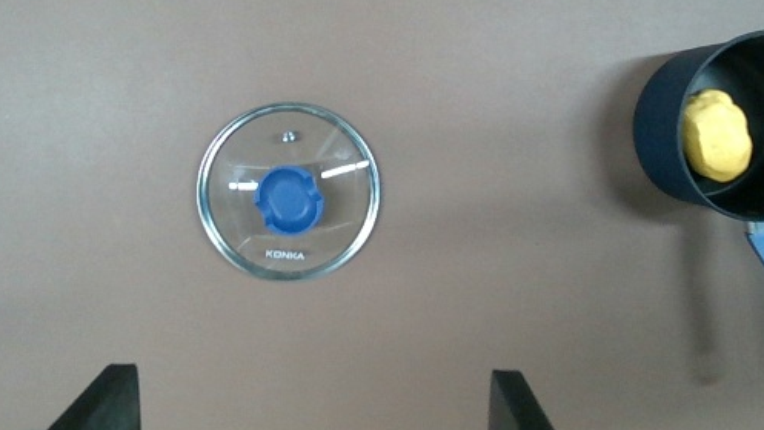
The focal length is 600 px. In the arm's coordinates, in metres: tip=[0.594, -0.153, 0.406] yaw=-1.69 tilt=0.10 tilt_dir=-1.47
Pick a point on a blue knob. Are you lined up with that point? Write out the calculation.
Blue knob: pixel (289, 201)
Going straight down, the gripper lands at: (304, 224)
Gap right in the image ≈ -0.011 m
Gap up in the image ≈ 0.020 m
Image right, in the arm's axes = (cos(yaw), sin(yaw)) = (cos(-1.69), sin(-1.69)) = (-0.119, -0.993)
Image up, in the arm's axes = (-sin(yaw), cos(yaw)) = (0.993, -0.119)
Move = gap right × image right + gap up × image up = -0.011 × (-0.119, -0.993) + 0.020 × (0.993, -0.119) = (0.021, 0.009) m
New position = tip + move = (0.594, -0.153) + (0.021, 0.009) = (0.615, -0.144) m
Distance to move = √(0.021² + 0.009²) = 0.023 m
Lined up (within 0.02 m)? 0.023 ≥ 0.02, so no
